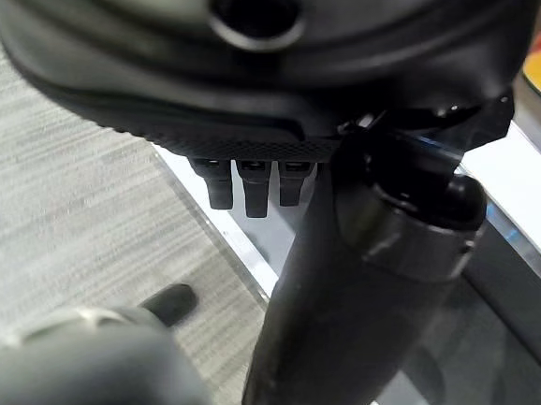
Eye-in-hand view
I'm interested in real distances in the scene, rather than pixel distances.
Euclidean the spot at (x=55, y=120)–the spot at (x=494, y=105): 0.79 metres
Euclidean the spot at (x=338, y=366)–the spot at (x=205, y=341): 0.55 metres
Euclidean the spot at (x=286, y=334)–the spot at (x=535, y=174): 0.17 metres
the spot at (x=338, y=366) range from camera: 0.08 metres
